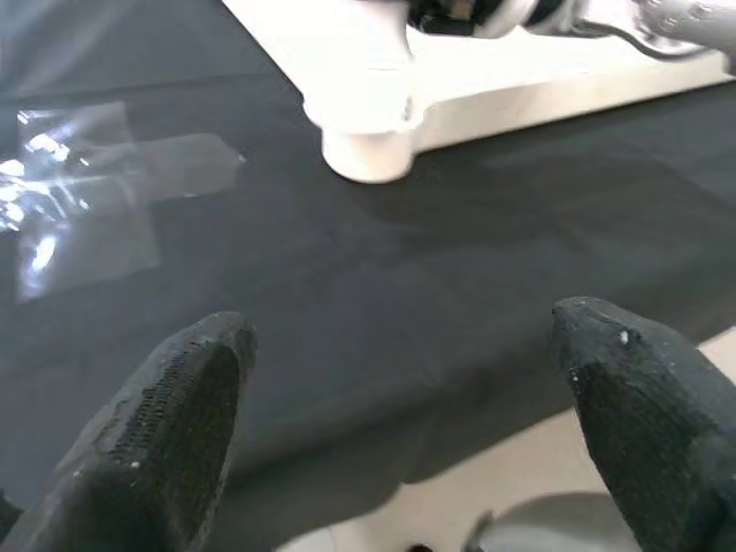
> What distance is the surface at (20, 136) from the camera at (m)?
0.295 meters
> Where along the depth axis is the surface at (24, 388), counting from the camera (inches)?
7.6 inches
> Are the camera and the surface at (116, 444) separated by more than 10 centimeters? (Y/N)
N
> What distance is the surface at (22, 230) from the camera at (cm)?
24.8 centimeters
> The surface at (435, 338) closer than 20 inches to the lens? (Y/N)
Y
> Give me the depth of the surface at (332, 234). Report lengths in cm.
28.1 centimeters
